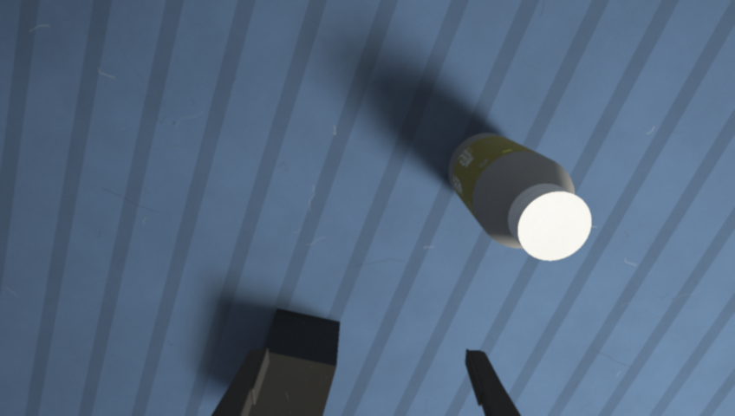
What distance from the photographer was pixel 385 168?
279 mm

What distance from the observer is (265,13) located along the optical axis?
250 mm

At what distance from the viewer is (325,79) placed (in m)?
0.262

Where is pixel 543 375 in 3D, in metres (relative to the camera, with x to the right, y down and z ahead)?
(0.133, 0.127, 0.330)

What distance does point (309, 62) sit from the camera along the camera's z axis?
0.849 feet

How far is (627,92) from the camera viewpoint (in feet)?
0.876

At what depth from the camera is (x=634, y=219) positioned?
11.52 inches

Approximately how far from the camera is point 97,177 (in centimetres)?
27.8

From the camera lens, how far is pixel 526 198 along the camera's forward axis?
0.182 metres

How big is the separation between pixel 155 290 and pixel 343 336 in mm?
135

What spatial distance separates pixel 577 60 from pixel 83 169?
0.312 metres

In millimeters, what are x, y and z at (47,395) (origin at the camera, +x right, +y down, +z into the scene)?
(-241, 141, 329)

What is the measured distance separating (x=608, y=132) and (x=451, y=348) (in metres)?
0.182

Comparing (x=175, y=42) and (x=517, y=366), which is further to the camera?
(x=517, y=366)

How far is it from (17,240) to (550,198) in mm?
328

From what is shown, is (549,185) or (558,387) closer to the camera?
(549,185)

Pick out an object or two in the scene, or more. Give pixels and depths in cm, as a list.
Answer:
- block (298,365): 26.6 cm
- bottle (519,196): 18.8 cm

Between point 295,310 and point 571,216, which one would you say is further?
point 295,310
